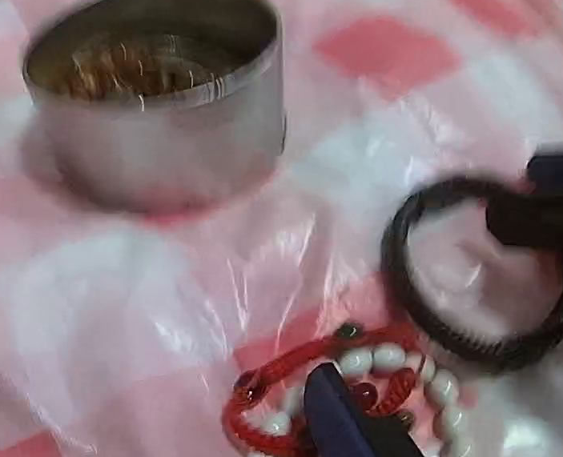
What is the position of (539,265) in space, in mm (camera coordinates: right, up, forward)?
(97, -12, 164)

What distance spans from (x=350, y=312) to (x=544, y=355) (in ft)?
0.227

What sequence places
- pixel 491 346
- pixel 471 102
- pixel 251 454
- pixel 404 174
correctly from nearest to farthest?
pixel 251 454
pixel 491 346
pixel 404 174
pixel 471 102

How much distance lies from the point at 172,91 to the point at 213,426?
0.130m

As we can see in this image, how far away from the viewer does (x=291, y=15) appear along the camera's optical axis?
24.2cm

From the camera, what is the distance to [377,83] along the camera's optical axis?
0.207m

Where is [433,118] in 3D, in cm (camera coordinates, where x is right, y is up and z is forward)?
(6.6, 4.5, 19.8)

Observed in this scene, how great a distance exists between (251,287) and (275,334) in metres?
0.017

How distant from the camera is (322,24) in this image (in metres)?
0.236

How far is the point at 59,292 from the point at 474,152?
0.163 meters

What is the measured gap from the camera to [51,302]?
124mm

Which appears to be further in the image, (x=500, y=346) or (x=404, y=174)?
(x=404, y=174)

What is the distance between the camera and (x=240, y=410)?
121mm

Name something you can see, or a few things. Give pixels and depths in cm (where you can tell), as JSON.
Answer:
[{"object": "red cord bracelet", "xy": [295, 362]}, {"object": "black bracelet", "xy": [476, 272]}, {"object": "round metal tin", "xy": [162, 105], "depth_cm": 13.9}]

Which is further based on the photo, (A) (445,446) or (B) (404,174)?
(B) (404,174)

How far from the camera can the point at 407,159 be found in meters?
0.183

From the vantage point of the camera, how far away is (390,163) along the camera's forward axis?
0.180 m

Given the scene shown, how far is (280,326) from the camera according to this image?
0.138 m
